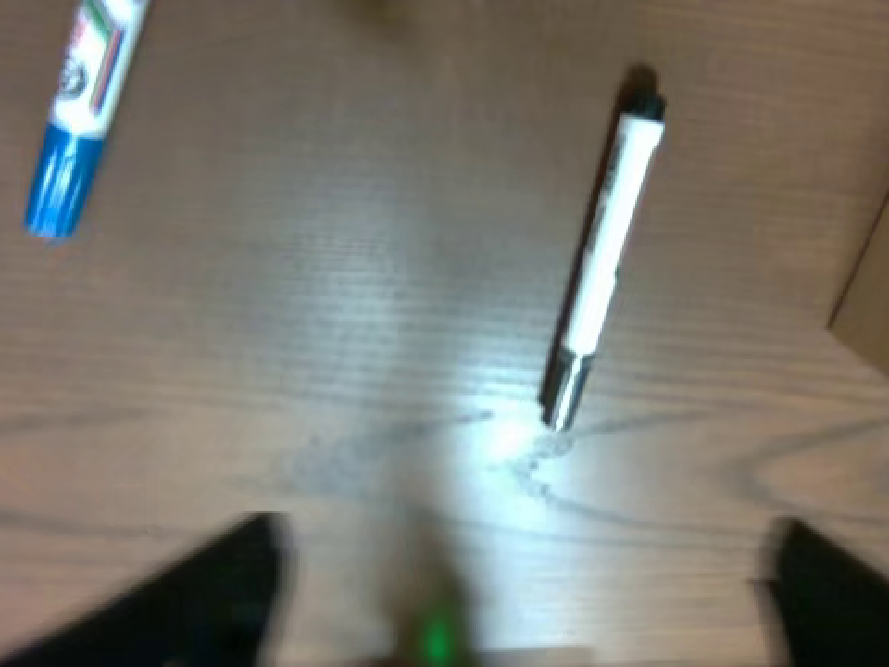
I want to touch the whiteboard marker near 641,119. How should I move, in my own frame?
4cm right; 5cm up; 15cm forward
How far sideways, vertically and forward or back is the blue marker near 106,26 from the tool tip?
12cm left; 8cm up; 12cm forward
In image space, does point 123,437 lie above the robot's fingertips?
yes
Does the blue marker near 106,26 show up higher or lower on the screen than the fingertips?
higher
